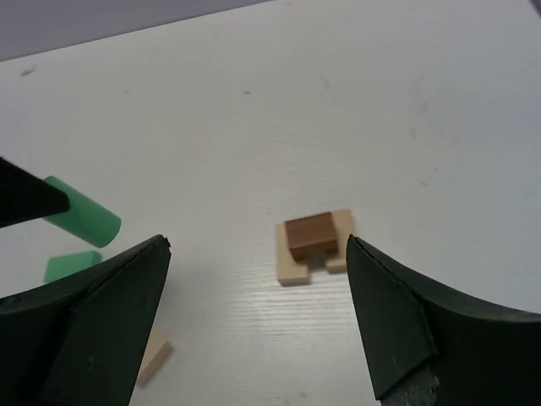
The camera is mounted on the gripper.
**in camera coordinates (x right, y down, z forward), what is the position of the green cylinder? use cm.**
(-13.9, 0.9, 24.9)

